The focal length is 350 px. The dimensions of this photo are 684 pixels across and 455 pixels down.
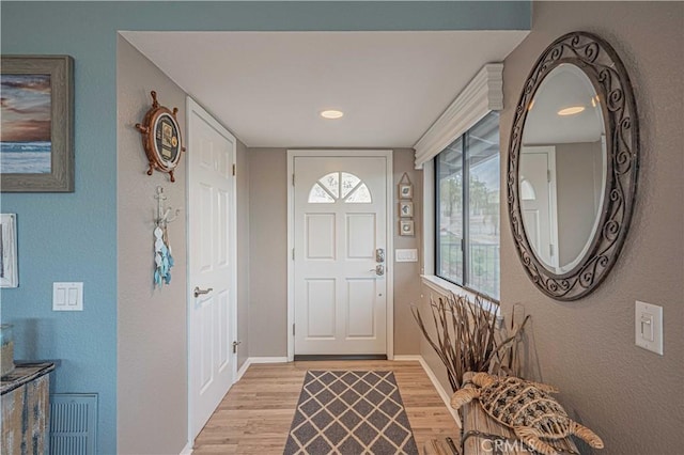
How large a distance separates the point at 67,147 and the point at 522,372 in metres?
2.10

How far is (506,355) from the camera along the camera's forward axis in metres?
1.65

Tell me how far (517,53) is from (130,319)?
2.04 meters

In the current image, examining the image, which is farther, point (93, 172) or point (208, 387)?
point (208, 387)

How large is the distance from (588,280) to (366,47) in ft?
4.06

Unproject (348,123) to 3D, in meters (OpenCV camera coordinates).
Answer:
(0.05, -0.79, 2.61)

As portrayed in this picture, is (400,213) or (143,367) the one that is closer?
(143,367)

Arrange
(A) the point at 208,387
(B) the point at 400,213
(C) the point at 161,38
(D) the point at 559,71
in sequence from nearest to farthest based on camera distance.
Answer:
(D) the point at 559,71 < (C) the point at 161,38 < (A) the point at 208,387 < (B) the point at 400,213

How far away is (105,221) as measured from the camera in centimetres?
139

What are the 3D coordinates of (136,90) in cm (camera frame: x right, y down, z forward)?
(-92, -61, 154)

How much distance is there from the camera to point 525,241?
142cm

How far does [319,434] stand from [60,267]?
1704mm

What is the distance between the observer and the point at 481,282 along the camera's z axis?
86.5 inches

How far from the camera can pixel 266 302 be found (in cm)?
340

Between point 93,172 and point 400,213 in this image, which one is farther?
point 400,213

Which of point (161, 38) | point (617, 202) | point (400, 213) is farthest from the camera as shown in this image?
point (400, 213)

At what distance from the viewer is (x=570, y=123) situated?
1137 mm

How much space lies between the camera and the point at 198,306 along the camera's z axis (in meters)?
2.19

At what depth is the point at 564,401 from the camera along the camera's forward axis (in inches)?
47.6

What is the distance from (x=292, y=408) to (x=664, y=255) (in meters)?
2.36

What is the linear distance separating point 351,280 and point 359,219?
61 cm

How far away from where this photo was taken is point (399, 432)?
7.21 ft

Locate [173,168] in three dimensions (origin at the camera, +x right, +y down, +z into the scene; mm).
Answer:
(-893, -315, 1831)
